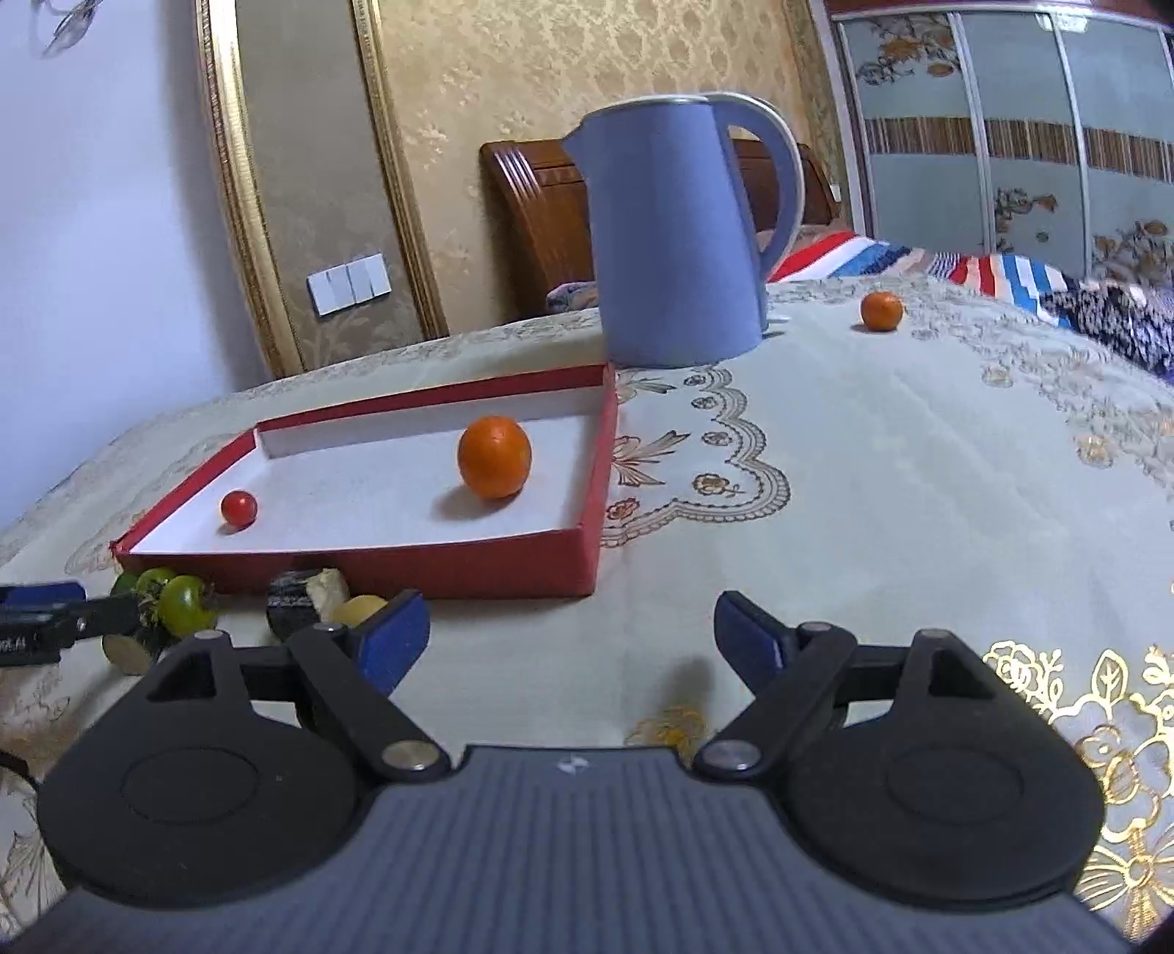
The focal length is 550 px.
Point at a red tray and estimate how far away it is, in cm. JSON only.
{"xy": [356, 488], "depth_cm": 35.1}
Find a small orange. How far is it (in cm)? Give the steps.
Pixel: (495, 445)
Opposite edges: (494, 416), (494, 499)
Apparent size = 499 - 416 = 83 px
Real size ~ 4.4 cm
Distance = focal length * real size / apparent size = 550 * 4.4 / 83 = 29.2 cm
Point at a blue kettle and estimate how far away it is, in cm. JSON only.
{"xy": [682, 269], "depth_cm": 42.4}
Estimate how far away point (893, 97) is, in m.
2.368
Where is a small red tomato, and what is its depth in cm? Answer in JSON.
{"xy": [238, 508], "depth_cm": 32.7}
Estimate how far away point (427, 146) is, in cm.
112.2
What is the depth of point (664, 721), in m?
0.156
